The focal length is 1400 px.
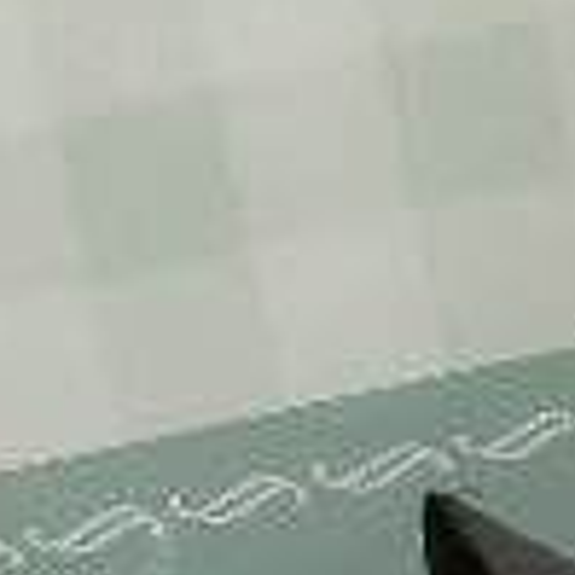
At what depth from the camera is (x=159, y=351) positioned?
1.055ft

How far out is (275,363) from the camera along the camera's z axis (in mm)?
323

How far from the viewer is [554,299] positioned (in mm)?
326

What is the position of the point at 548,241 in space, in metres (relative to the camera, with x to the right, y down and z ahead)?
(0.060, -0.011, 0.326)

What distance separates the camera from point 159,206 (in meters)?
0.321

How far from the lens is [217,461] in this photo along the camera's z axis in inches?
12.69

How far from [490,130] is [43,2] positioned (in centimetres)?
10.7

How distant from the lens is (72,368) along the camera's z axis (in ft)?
1.051

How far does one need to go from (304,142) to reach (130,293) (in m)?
0.053

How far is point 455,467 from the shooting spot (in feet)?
1.067

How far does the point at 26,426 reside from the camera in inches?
12.59

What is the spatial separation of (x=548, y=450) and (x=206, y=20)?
0.127m

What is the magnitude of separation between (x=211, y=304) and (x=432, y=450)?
61 millimetres

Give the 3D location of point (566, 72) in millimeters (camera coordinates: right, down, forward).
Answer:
(64, -49, 326)

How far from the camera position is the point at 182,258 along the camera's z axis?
0.322 metres

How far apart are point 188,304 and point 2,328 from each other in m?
0.043

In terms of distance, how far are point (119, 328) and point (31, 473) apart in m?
0.039

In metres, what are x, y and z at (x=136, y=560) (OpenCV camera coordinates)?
(-0.035, 0.063, 0.321)
